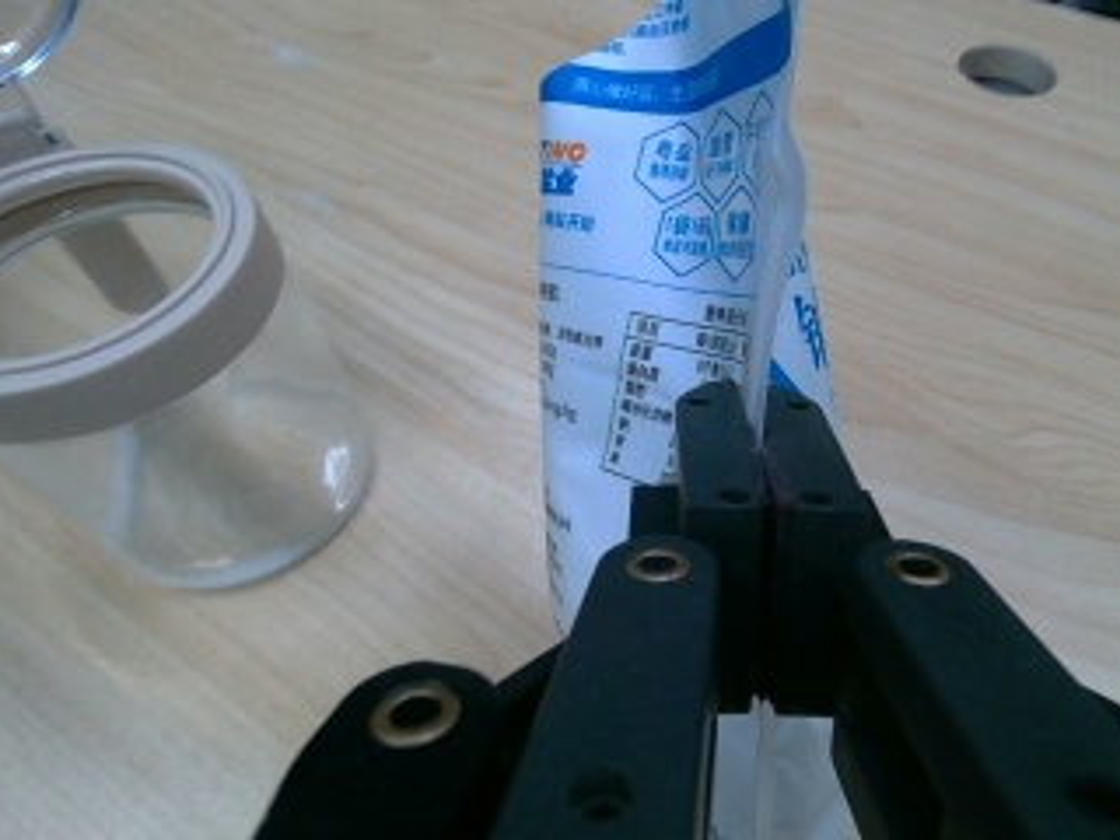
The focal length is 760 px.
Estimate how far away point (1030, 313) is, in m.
0.28
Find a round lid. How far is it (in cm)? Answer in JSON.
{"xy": [78, 390], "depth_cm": 14.5}
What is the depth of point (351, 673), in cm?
20.1
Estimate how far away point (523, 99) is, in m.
0.36
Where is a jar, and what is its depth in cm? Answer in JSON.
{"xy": [141, 376], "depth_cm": 15.0}
